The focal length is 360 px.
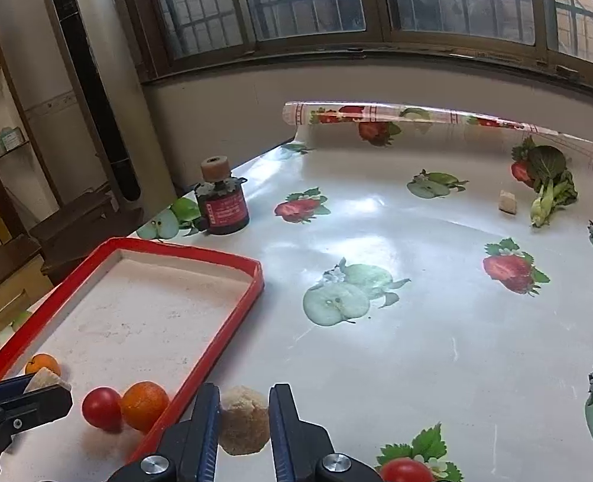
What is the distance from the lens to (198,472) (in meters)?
0.069

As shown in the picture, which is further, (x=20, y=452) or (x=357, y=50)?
(x=357, y=50)

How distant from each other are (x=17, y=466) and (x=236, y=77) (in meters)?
1.744

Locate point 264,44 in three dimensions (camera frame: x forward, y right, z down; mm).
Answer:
(1587, -117, -965)

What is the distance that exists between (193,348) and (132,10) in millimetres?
2159

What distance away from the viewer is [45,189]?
68.86 inches

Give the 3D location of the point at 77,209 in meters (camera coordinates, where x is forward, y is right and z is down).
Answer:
(1.434, -0.976, -0.175)

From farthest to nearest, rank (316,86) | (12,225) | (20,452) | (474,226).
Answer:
(12,225) > (316,86) > (474,226) > (20,452)

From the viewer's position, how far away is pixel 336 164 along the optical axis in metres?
0.581

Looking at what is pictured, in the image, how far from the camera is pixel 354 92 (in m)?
1.366

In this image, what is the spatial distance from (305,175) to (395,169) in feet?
0.458

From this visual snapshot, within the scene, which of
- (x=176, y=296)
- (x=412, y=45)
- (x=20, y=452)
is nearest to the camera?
(x=20, y=452)

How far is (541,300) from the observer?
0.288 meters

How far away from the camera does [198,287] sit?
0.351 m

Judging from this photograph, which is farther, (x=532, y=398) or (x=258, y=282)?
(x=258, y=282)

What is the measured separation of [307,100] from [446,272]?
1337mm

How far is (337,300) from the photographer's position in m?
0.324

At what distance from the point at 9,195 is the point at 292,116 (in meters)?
1.897

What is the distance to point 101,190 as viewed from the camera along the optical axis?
6.712 ft

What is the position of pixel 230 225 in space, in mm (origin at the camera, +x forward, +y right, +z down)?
(442, -80, -19)

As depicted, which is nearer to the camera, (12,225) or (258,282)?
(258,282)

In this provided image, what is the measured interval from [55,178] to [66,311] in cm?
194.4

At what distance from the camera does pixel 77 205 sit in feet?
4.838
